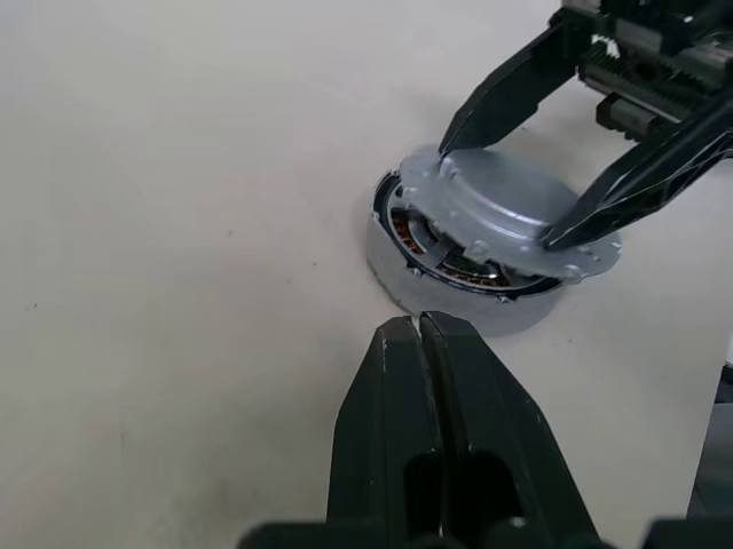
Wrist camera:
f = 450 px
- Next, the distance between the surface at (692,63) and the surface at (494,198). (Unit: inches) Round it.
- That's roughly 3 in.
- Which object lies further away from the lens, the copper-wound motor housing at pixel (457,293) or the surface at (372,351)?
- the copper-wound motor housing at pixel (457,293)
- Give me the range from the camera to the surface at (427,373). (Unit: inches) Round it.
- Close to 3 in.
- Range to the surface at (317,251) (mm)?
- Looks like 189 mm.
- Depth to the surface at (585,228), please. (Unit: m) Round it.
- Around 0.15 m.
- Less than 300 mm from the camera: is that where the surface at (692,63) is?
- Yes
